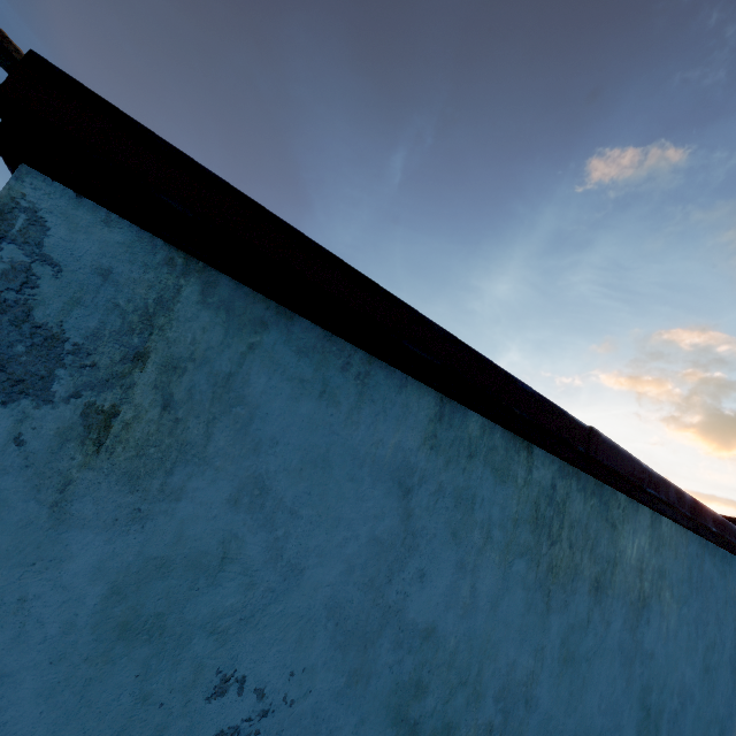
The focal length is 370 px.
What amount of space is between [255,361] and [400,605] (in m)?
1.25

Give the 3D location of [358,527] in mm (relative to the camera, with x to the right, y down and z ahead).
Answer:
(-41, 667, 1542)

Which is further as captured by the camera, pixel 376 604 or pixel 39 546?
pixel 376 604

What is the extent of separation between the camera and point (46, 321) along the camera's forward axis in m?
1.04

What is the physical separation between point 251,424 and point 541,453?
1764 mm

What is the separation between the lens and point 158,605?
1149 mm

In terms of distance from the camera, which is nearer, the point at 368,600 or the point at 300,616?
the point at 300,616

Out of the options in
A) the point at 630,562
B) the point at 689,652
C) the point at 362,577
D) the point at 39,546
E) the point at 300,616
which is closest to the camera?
the point at 39,546

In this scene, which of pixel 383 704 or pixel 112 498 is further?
pixel 383 704

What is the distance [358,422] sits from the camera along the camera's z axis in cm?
156

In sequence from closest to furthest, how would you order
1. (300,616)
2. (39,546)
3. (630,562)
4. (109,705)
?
(39,546)
(109,705)
(300,616)
(630,562)

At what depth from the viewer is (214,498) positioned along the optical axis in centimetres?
125

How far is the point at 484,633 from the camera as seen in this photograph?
1.92 m

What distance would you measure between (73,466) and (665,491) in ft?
12.6

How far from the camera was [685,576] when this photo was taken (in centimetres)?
332

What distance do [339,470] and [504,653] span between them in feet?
4.89

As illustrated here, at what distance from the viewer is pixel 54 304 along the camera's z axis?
1047mm

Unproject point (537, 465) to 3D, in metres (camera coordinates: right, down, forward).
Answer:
(1.02, 0.59, 2.22)

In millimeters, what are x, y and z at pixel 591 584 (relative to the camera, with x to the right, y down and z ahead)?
(1506, 1460, 2479)

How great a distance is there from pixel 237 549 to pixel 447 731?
4.80ft

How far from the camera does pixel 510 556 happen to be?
2047mm

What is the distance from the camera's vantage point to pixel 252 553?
131cm

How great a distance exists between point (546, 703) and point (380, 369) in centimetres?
227
